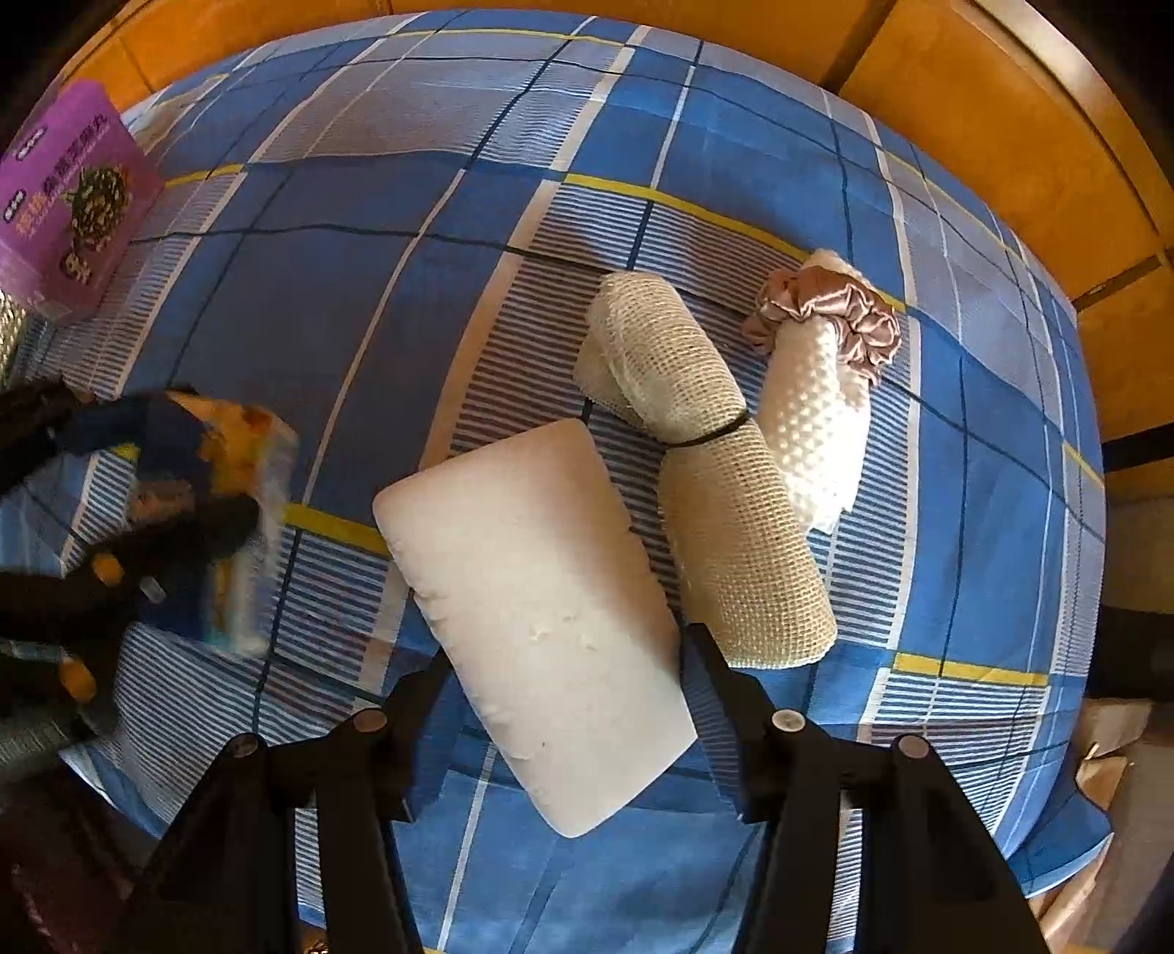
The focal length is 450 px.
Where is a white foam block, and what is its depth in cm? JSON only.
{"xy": [515, 548], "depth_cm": 10.1}
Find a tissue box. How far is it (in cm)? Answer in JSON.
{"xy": [202, 445], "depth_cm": 9.5}
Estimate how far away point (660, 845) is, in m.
0.12
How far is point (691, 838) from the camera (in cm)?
12.0
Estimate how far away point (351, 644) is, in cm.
12.1
